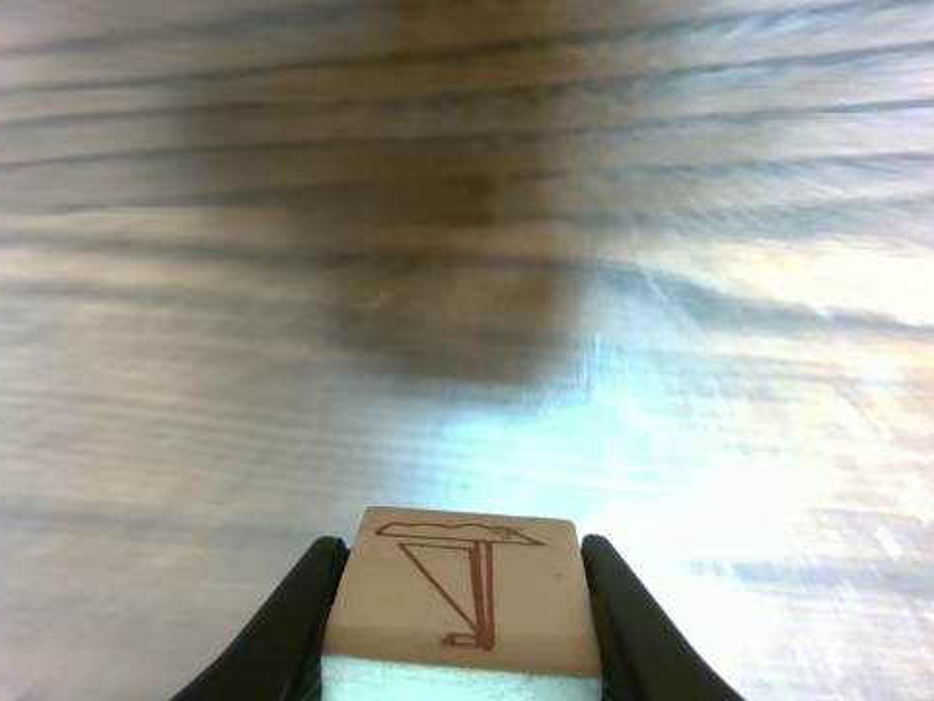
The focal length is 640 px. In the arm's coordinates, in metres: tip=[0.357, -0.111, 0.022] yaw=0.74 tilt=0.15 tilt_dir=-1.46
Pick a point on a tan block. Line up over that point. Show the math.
Tan block: at (462, 620)
Spot straight below the gripper: (453, 448)
Gap right in the picture ~ 0.004 m
Gap up in the picture ~ 0.014 m, ignoring height (the point only appears below the landing spot because of the viewpoint)
Picture right, in the arm's axes = (cos(yaw), sin(yaw)) = (cos(0.74), sin(0.74)) = (0.738, 0.674)
Picture up, in the arm's axes = (-sin(yaw), cos(yaw)) = (-0.674, 0.738)
Move = gap right * picture right + gap up * picture up = 0.004 * (0.738, 0.674) + 0.014 * (-0.674, 0.738) = (-0.006, 0.013) m
New position = tip + move = (0.357, -0.111) + (-0.006, 0.013) = (0.351, -0.098) m
Distance to move = sqrt((-0.006)**2 + 0.013**2) = 0.014 m
Already lined up (within 0.02 m)? 0.014 < 0.02, so yes
